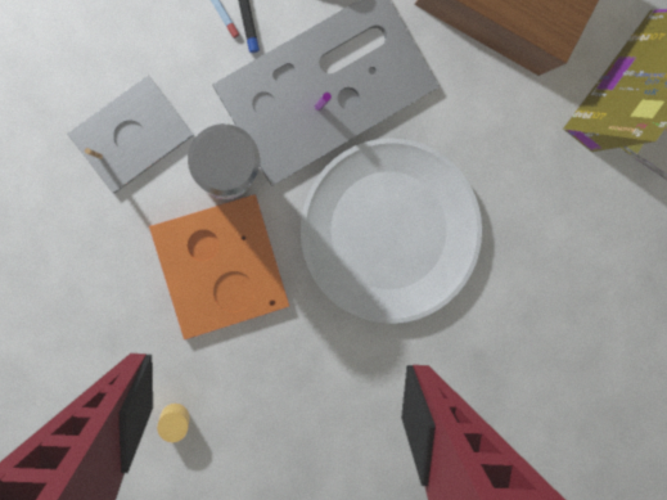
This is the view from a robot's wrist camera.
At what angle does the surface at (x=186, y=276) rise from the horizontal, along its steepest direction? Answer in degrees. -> 0
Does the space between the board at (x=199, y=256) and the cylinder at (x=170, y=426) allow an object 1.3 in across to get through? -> Yes.
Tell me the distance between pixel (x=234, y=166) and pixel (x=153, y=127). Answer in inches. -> 6.0
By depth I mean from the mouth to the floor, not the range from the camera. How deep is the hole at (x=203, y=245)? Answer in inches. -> 0.3
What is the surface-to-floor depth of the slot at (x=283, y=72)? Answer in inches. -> 0.2
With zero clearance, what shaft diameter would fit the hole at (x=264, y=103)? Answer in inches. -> 0.9
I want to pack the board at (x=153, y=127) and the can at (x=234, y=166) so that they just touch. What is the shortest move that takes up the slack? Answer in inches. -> 0.7
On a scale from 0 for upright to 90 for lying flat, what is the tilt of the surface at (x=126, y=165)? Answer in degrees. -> 90
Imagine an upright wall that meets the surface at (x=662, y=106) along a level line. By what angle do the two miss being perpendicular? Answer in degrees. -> 67
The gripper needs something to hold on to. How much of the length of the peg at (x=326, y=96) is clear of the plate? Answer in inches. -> 1.9
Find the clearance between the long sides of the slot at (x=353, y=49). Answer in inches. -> 0.8
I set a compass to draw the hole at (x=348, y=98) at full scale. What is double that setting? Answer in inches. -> 0.9
